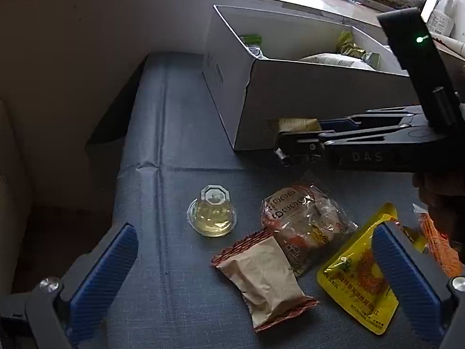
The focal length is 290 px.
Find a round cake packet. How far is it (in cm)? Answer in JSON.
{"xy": [301, 221], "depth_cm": 25.4}
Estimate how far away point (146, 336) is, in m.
0.161
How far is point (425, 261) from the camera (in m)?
0.078
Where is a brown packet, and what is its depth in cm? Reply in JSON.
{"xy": [264, 277], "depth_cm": 20.5}
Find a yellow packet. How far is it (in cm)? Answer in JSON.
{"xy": [356, 279], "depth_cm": 22.4}
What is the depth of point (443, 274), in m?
0.070
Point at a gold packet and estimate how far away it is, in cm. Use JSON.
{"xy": [296, 125], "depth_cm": 26.5}
